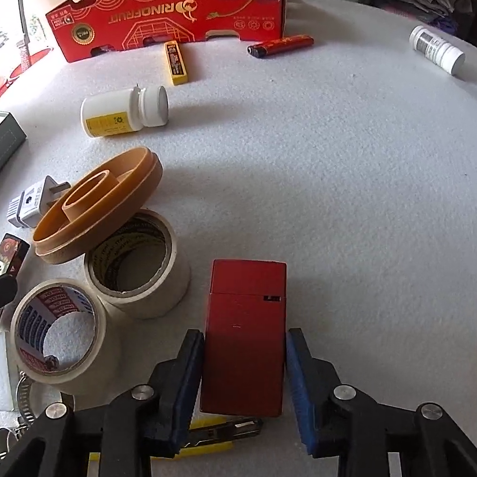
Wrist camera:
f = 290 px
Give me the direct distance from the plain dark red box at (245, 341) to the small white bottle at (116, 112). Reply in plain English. Around 17.5 centimeters, point to point.
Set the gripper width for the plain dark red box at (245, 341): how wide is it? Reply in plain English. About 3.2 centimeters, judging by the image.
